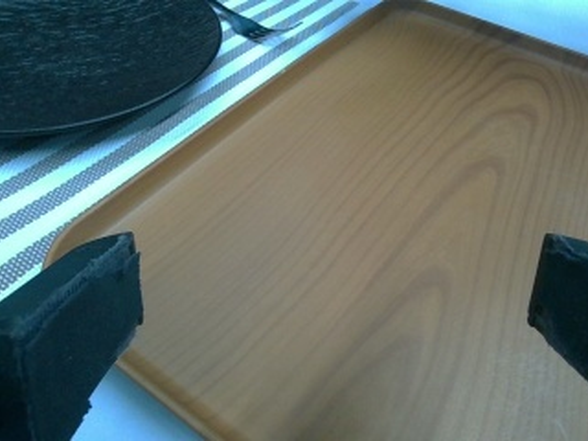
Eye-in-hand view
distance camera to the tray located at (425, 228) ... 0.20 m.
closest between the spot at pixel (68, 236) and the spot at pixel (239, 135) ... The spot at pixel (68, 236).
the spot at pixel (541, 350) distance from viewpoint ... 0.16 m.
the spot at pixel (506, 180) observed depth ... 0.23 m.
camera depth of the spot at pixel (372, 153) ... 0.23 m.
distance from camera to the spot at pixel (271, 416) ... 0.14 m.
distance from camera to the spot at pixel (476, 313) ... 0.17 m.
